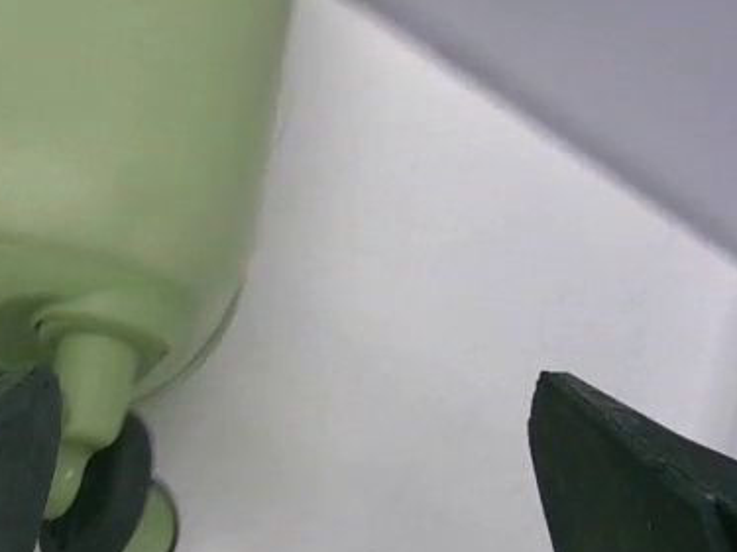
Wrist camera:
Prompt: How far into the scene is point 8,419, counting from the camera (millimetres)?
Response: Approximately 117 millimetres.

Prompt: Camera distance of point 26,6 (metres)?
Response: Approximately 0.265 metres.

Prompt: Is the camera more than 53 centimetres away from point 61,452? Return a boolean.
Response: False

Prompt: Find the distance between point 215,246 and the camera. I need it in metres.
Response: Approximately 0.276 metres.

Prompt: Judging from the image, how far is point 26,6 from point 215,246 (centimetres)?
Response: Approximately 9.8 centimetres.

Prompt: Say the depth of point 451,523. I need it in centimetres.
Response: Approximately 49.3 centimetres.

